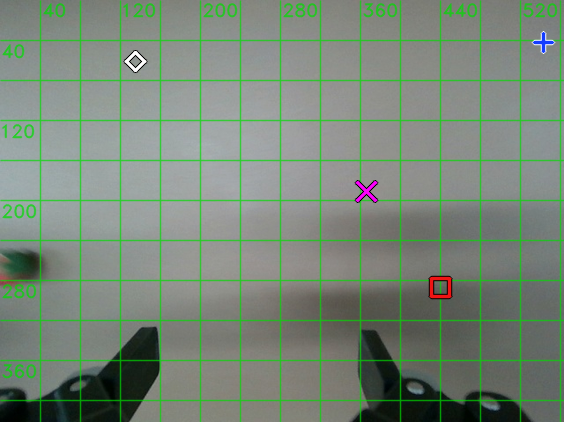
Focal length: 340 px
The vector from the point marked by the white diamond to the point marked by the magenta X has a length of 21.7 cm.
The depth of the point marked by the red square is 26.3 cm.
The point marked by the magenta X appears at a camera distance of 26.4 cm.
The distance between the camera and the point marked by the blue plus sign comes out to 23.7 cm.
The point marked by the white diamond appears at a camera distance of 28.0 cm.
